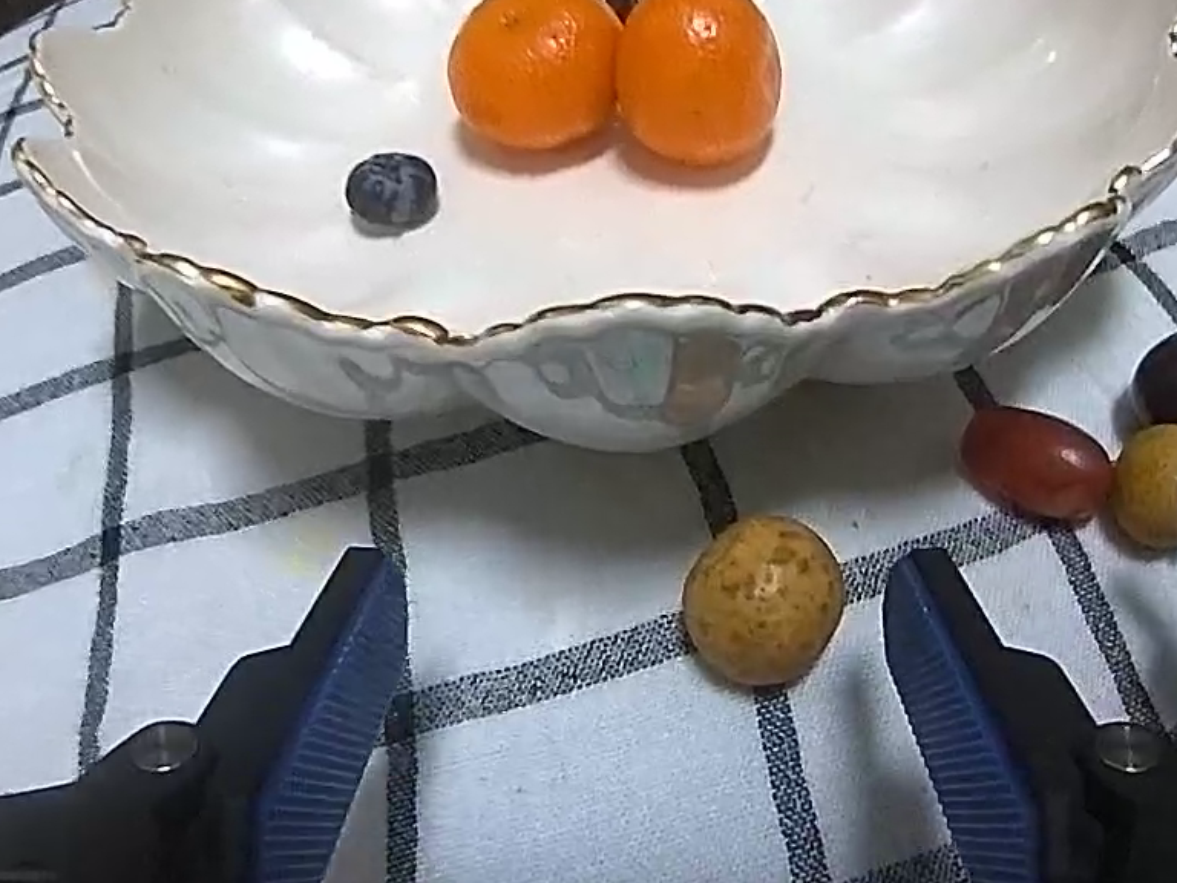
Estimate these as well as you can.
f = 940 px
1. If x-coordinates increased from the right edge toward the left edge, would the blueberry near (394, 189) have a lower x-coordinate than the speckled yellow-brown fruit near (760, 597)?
no
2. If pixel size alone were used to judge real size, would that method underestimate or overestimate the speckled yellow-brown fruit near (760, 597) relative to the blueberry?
overestimate
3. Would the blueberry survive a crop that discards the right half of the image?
yes
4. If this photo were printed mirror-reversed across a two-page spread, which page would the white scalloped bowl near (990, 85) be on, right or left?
left
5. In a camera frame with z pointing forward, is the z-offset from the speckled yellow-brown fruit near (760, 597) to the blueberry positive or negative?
positive
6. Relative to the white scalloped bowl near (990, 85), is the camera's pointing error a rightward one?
no
